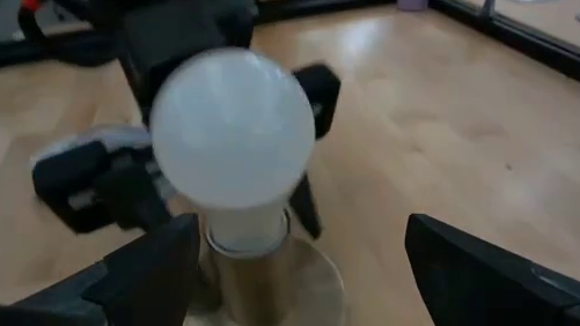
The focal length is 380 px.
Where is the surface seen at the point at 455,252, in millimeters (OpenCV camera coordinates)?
(36, 20, 85)

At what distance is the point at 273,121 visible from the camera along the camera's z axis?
134mm

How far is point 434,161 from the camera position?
33.1 cm

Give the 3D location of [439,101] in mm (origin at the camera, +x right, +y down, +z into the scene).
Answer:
(157, -65, 410)

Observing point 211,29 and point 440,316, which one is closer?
point 440,316

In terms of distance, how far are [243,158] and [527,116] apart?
1.157ft

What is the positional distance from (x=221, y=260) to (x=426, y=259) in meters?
0.103

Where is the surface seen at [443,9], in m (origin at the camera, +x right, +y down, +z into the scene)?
(0.243, -0.244, 0.617)

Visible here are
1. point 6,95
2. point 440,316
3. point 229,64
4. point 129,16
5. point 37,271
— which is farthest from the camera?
point 6,95

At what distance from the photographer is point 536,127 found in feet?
1.192

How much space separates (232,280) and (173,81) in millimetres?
99

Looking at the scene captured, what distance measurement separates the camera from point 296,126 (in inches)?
5.43

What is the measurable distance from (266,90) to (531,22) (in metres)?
0.588

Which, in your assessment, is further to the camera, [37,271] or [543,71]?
[543,71]

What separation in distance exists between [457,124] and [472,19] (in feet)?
0.905

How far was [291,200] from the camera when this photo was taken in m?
0.228

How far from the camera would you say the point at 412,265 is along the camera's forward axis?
0.105 metres

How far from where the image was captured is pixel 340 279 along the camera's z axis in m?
0.233

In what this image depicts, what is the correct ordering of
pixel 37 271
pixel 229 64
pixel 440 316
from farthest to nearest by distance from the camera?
pixel 37 271, pixel 229 64, pixel 440 316

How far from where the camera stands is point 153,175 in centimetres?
20.9

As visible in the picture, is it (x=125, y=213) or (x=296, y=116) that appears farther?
(x=125, y=213)

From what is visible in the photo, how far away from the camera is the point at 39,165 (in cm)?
19.8

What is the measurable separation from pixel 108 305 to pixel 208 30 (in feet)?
0.537
